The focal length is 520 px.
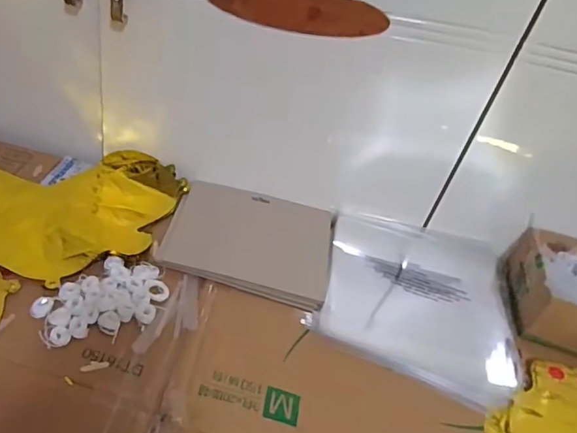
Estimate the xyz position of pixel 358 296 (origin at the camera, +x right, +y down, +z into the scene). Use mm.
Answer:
(75, 90, 629)

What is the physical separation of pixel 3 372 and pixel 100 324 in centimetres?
10.3

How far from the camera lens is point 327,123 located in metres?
0.718

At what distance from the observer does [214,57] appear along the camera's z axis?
0.670 m

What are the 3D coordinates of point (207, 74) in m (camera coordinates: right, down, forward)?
(-0.113, -0.192, 0.679)

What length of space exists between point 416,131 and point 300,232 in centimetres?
19.8

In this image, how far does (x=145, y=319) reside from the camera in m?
0.542

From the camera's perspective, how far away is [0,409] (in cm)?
43.5

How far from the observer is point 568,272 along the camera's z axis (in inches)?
28.21

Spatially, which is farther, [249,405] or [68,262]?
[68,262]

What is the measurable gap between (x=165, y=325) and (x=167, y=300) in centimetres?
3.2

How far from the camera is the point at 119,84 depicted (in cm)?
65.9

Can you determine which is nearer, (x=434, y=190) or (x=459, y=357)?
(x=459, y=357)

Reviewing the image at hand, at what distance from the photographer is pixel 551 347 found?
66.5cm

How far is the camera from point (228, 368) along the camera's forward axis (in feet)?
1.737

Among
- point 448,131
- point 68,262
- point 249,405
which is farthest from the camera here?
point 448,131

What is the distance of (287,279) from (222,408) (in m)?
0.185

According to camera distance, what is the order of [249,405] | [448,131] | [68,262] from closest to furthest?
[249,405] → [68,262] → [448,131]

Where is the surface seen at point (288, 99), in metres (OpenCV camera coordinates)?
(-0.006, -0.161, 0.707)

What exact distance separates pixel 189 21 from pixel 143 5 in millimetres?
62

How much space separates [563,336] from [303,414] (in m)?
0.321

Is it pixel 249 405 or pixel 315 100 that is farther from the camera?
pixel 315 100

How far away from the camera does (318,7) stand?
0.564m
